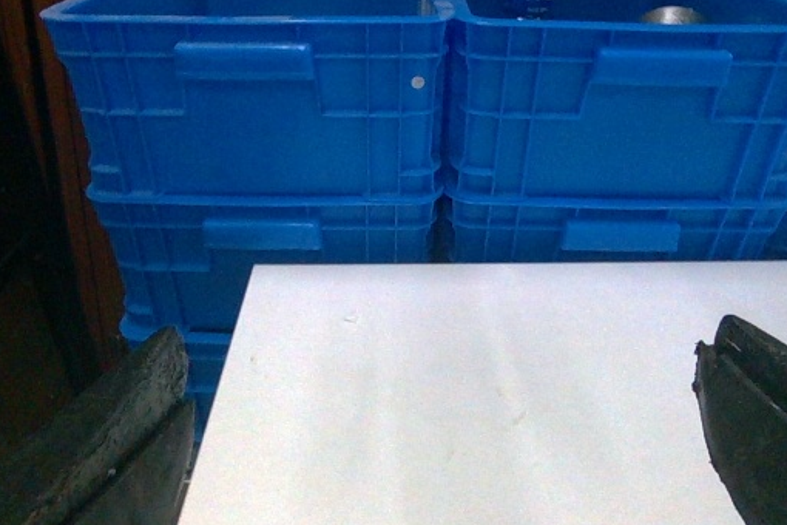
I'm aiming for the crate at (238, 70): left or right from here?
Hmm, left.

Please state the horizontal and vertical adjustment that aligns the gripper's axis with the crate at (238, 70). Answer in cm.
It's 12.2 centimetres to the left and 7.8 centimetres down in the gripper's frame.

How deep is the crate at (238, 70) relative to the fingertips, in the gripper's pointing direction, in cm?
The crate at (238, 70) is 37.8 centimetres ahead.

